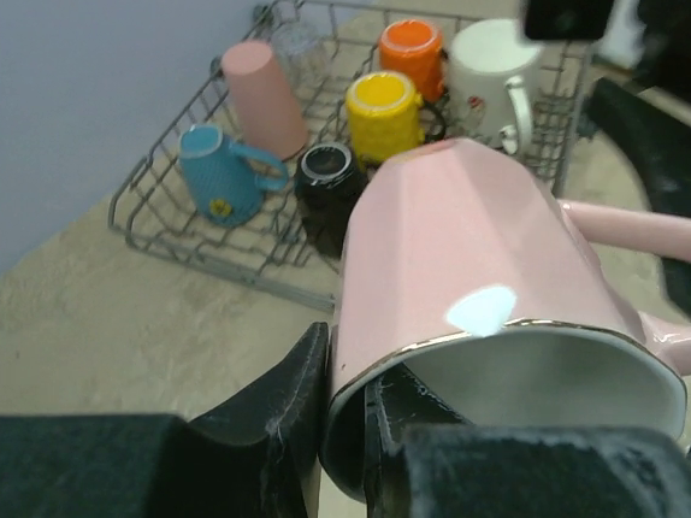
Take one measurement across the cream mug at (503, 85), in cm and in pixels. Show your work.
Actual span ≈ 10.1 cm
Opposite edges: (447, 80), (537, 89)
Span in pixels = √((537 − 447)² + (89 − 80)²) = 90 px
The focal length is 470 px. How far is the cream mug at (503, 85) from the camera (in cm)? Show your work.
Depth = focal length × actual span ÷ span in pixels = 470 × 10.1 ÷ 90 = 52.7 cm
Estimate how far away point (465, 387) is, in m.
0.160
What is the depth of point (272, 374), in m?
0.100
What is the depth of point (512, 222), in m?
0.115
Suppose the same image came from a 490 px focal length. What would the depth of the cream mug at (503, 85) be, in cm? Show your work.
Depth = focal length × actual span ÷ span in pixels = 490 × 10.1 ÷ 90 = 55.0 cm
